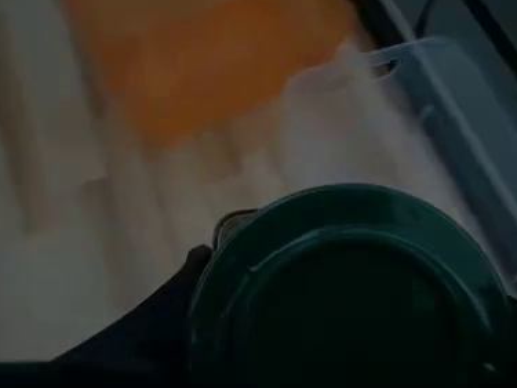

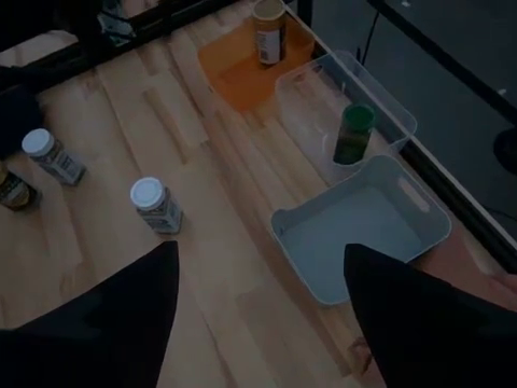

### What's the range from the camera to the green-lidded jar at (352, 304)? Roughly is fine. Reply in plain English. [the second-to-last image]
6 centimetres, roughly.

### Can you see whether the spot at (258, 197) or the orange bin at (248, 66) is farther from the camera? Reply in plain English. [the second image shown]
It's the orange bin at (248, 66).

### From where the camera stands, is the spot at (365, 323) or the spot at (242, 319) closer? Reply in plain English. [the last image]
Pretty sure it's the spot at (365, 323).

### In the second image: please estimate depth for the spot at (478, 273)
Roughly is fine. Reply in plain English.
Its depth is about 47 centimetres.

